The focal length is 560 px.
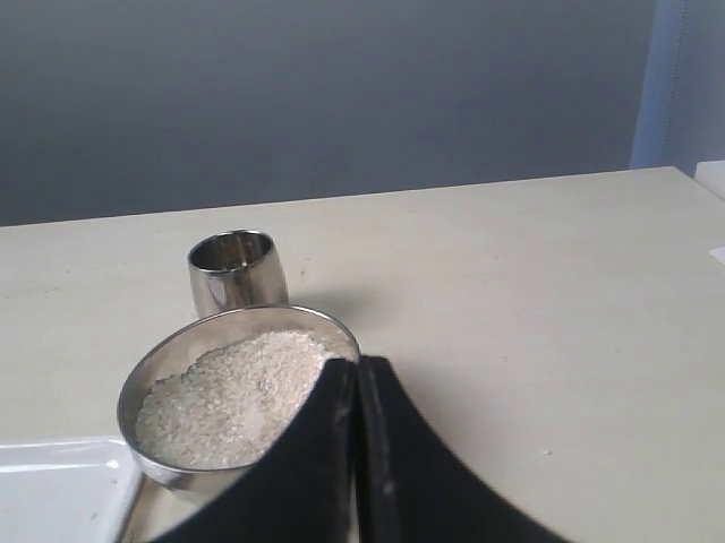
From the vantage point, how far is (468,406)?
376mm

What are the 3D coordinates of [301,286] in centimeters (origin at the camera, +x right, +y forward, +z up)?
(-5.6, 52.7, -3.6)

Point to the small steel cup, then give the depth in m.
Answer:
(235, 273), 0.411 m

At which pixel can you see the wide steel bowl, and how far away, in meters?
[152, 380], 0.344 meters

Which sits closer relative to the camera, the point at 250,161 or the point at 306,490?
the point at 306,490

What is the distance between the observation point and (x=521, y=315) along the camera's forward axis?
45.9 centimetres

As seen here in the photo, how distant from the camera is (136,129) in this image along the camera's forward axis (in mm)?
867

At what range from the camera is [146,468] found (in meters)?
0.28

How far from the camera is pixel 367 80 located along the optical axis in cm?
86.6

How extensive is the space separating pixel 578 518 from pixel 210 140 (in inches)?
29.64

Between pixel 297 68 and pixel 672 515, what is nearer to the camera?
pixel 672 515

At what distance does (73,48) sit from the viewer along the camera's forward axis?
2.632 feet

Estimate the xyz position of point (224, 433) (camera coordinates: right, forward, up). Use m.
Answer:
(-0.078, 0.321, -0.106)

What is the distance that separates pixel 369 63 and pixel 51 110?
481 mm

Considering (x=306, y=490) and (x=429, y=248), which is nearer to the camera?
(x=306, y=490)

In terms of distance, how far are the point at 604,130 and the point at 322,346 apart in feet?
2.58

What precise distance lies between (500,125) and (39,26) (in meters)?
0.70

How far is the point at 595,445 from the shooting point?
13.40 inches

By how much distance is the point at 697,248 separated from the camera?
522 millimetres
